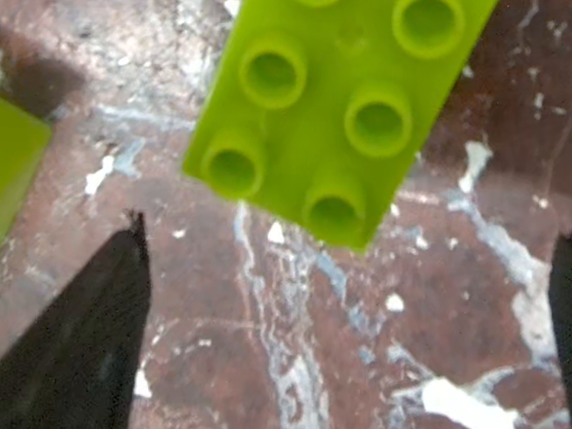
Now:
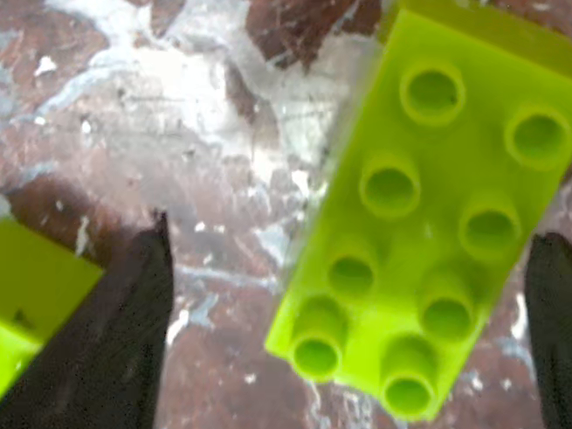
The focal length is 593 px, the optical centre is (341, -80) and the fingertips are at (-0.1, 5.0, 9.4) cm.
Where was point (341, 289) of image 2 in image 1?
[260, 90]
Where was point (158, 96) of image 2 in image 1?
out of view
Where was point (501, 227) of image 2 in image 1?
[442, 20]
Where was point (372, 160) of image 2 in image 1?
out of view
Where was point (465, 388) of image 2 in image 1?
[409, 247]
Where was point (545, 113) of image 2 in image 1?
out of view
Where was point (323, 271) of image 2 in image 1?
[240, 69]
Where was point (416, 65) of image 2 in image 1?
out of view
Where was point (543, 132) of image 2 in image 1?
out of view
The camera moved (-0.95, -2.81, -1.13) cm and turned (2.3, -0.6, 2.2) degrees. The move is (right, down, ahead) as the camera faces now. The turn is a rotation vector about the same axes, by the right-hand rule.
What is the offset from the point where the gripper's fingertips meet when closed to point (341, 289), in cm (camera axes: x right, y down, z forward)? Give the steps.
Match in image 1: (260, 90)
Lens distortion: small
Corrected for the turn = (260, 90) rotated by (-2.3, 0.6, -2.2) degrees = (272, 119)
Shift in y = 119 - 289 = -170 px
Pixels from centre = 119 - (-80) = 199 px
Depth = (focal length * move down - pixels from centre * move ahead) / shift = (593 * (-2.81) - 199 * (-1.13)) / (-170) = (-1666.33 - (-224.87)) / (-170) = -1441.46 / (-170) = 8.5 cm
Right of the camera ~ 0.0 cm
Down from the camera ~ 4.9 cm
From the fingertips = (right, down, depth) - fingertips = (0.0, 4.9, 8.5) - (-0.1, 5.0, 9.4) = (0.1, -0.1, -0.9) cm
Would closing now pinch that exact spot? yes
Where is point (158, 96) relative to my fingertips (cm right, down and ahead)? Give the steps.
Match in image 1: out of view, so can't triangulate
Estimated depth ~ 11.5 cm
Right of the camera ~ -3.5 cm
Down from the camera ~ 3.2 cm
From the fingertips = (right, down, depth) - fingertips = (-3.5, 3.2, 11.5) - (-0.1, 5.0, 9.4) = (-3.4, -1.8, 2.1) cm
Would closing now pinch that exact spot? no
